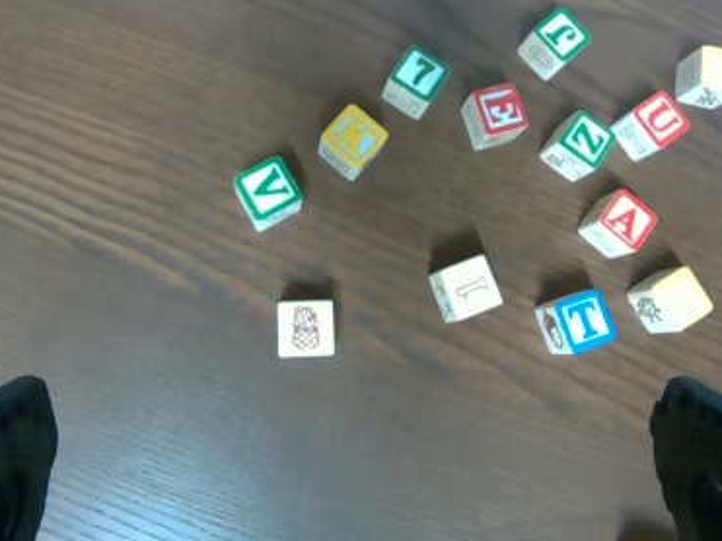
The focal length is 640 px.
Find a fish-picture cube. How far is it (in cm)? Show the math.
Position in the image: (419, 74)
Endpoints: (398, 107), (432, 57)
Apparent size = √((432 - 398)² + (107 - 57)²) = 60 px
Physical size ≈ 3.8 cm
Distance from the camera = focal length × physical size / apparent size = 640 × 3.8 / 60 = 40.5 cm
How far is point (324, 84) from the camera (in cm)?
41.8
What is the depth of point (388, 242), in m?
0.397
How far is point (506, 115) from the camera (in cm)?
39.4
